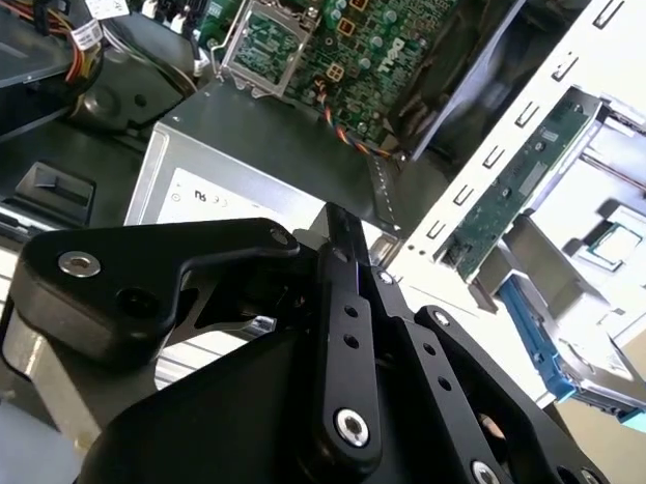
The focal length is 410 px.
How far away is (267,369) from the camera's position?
2.95 inches

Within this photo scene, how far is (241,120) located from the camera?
25.2 centimetres

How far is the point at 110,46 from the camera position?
0.303 meters

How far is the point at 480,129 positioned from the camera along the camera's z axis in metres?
0.191

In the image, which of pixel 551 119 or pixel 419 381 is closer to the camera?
pixel 419 381

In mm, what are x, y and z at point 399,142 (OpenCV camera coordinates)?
(42, -55, 227)

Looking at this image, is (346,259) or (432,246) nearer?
(346,259)

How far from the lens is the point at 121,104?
34.3 centimetres

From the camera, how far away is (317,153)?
0.899 feet

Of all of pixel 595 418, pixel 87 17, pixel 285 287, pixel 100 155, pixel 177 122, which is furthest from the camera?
pixel 595 418

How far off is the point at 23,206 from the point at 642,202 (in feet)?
1.605

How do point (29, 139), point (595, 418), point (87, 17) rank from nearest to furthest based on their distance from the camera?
point (87, 17) → point (29, 139) → point (595, 418)

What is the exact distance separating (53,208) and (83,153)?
0.123 meters

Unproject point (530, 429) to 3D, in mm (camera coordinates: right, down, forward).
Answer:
(44, 40, 86)

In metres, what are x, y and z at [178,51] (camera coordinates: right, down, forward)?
(-0.112, -0.149, 0.316)

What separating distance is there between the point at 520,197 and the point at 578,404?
75.41 inches

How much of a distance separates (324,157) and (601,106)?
187 mm

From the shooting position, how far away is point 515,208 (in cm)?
30.6

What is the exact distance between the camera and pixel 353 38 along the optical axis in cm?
30.5

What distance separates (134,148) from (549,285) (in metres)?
0.359

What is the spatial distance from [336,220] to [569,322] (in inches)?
8.68

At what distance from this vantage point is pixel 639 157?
14.07 inches

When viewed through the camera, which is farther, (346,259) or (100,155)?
(100,155)
